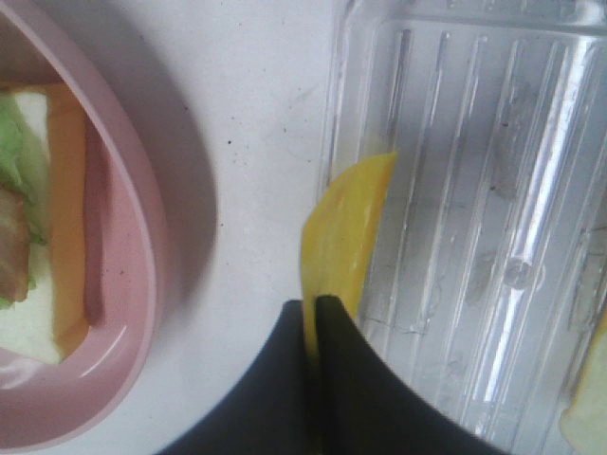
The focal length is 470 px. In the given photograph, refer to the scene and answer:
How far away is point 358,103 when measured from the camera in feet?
0.530

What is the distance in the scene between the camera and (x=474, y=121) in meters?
0.158

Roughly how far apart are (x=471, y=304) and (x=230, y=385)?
0.367 ft

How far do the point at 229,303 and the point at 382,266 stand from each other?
6.7cm

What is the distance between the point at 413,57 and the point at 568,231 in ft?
0.264

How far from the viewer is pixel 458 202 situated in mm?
168

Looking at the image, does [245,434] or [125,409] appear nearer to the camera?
[245,434]

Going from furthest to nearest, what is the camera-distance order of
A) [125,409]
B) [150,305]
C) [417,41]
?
[125,409]
[150,305]
[417,41]

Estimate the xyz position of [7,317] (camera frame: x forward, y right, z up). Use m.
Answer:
(0.185, -0.115, -0.041)

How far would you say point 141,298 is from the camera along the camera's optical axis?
0.635 ft

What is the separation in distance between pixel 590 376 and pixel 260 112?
0.145 meters

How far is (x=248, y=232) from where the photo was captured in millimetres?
187

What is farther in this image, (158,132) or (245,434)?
(158,132)

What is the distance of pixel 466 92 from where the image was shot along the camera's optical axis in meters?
0.155

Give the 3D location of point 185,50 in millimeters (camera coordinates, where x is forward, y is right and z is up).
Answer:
(166, -41, 56)

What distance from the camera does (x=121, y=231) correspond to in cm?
18.7

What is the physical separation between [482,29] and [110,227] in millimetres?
150

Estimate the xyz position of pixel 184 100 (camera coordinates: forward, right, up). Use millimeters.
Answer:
(172, -43, 40)

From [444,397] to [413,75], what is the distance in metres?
0.130

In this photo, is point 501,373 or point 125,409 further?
point 125,409

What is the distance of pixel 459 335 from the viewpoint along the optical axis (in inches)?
7.34

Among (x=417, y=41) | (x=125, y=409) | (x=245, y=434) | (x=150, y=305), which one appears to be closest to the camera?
(x=245, y=434)

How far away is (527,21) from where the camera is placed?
5.69 inches
